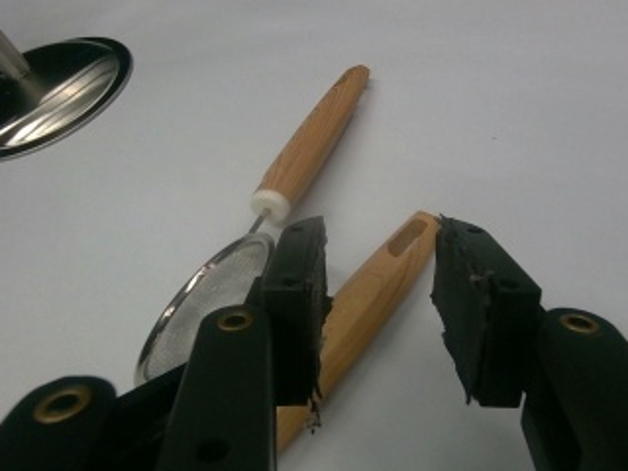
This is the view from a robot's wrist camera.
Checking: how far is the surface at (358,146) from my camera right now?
It's roughly 233 mm from the lens.
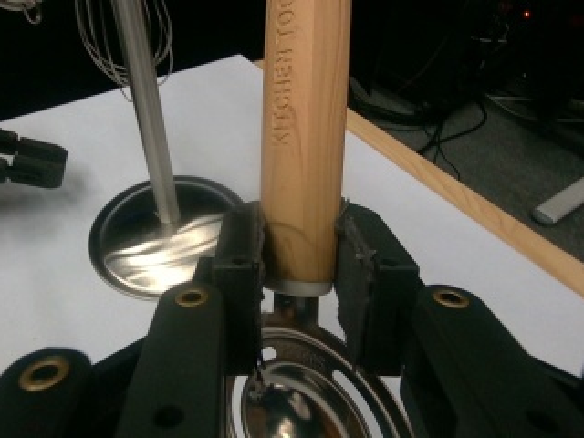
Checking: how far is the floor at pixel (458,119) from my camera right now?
It's roughly 1722 mm from the lens.
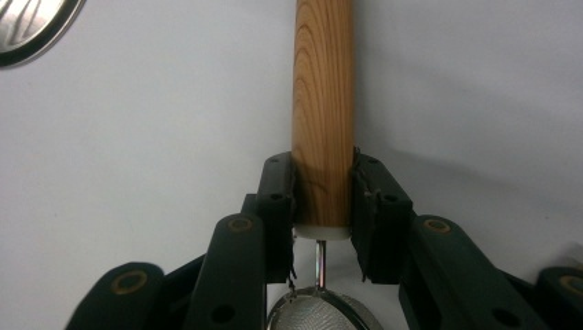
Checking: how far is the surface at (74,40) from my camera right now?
It's roughly 157 mm from the lens.
